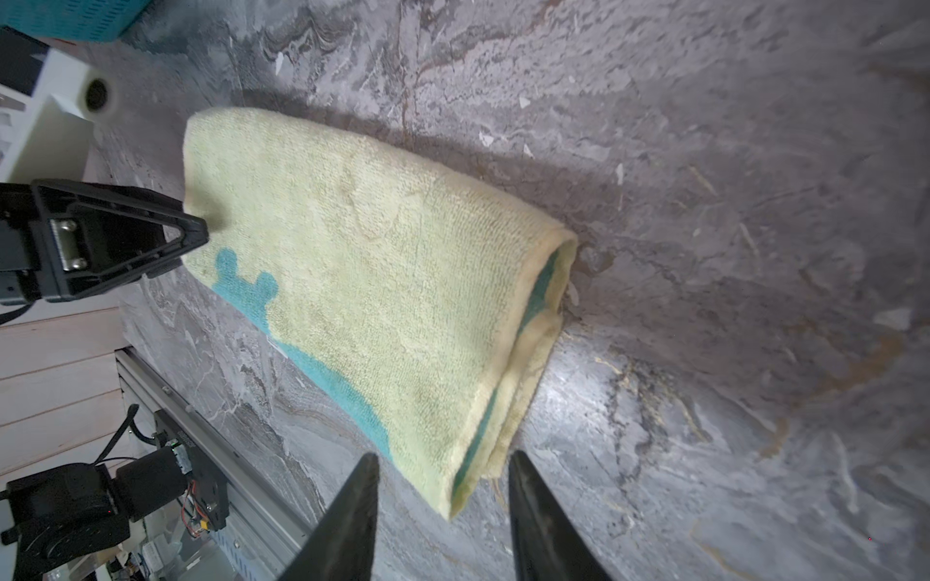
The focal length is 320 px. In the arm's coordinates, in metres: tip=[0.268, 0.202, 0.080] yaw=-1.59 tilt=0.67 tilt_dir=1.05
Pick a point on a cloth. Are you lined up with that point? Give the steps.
Cloth: pixel (398, 273)
Going straight down, the gripper lands at: (501, 406)
Offset right in the image ≈ -0.051 m
Offset up in the image ≈ 0.046 m
Image right, in the arm's axes = (cos(yaw), sin(yaw)) = (cos(-1.59), sin(-1.59)) = (-0.019, -1.000)
Image up, in the arm's axes = (-sin(yaw), cos(yaw)) = (1.000, -0.019)
Move = offset right × image right + offset up × image up = -0.051 × (-0.019, -1.000) + 0.046 × (1.000, -0.019) = (0.047, 0.050) m
Goal = tip + move = (0.268, 0.202) + (0.047, 0.050) = (0.315, 0.252) m
Length of the move = √(0.047² + 0.050²) = 0.069 m
Lined up (within 0.02 m)? 0.069 ≥ 0.02, so no
